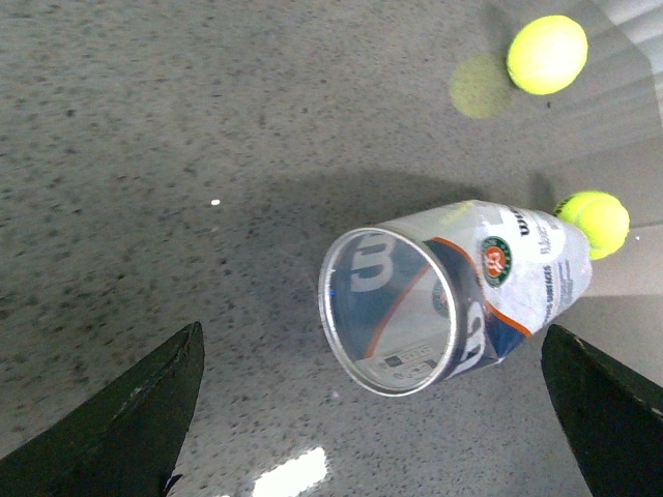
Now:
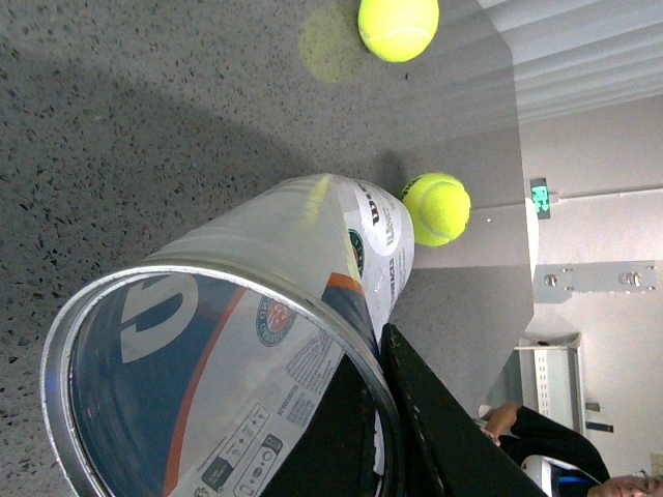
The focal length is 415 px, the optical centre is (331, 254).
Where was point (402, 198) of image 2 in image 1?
[556, 215]
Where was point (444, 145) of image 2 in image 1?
[587, 165]
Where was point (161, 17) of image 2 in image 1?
[382, 88]
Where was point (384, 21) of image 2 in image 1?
[535, 61]
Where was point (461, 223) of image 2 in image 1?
[621, 237]
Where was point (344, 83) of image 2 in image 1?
[499, 118]
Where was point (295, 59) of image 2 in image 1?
[463, 104]
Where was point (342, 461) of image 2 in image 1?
on the gripper
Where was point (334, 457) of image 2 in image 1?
on the gripper
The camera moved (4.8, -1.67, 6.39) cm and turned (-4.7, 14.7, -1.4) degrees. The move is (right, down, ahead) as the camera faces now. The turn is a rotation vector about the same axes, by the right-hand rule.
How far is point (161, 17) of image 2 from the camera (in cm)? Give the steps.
Same point in image 1: (382, 88)
Lens distortion: small
Without the rotation = (382, 88) rotated by (4.7, -14.7, 1.4) degrees = (279, 47)
Shift in x = 279 - 161 = 118 px
Pixels from centre = 279 - 331 = -52 px
Depth = (focal length * move right - pixels from centre * move ahead) / shift = (415 * 4.8 - (-52) * 6.39) / 118 = (1992 - (-332.28)) / 118 = 2324.28 / 118 = 19.7 cm
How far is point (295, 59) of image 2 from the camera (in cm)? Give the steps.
Same point in image 1: (463, 104)
Lens distortion: small
Without the rotation = (463, 104) rotated by (4.7, -14.7, 1.4) degrees = (359, 74)
Shift in x = 359 - 295 = 64 px
Pixels from centre = 359 - 331 = 28 px
Depth = (focal length * move right - pixels from centre * move ahead) / shift = (415 * 4.8 - 28 * 6.39) / 64 = (1992 - 178.92) / 64 = 1813.08 / 64 = 28.3 cm
